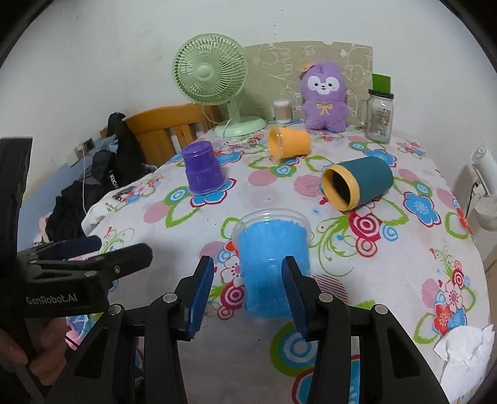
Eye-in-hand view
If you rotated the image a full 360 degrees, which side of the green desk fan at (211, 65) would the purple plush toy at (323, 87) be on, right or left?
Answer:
Right.
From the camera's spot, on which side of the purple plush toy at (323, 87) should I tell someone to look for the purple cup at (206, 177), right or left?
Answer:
Left.
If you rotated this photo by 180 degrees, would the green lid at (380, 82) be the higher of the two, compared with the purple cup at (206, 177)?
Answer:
No.
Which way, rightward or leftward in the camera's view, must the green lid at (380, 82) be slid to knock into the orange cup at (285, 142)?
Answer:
Leftward.
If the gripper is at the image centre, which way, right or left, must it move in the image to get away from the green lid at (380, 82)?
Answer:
Left.
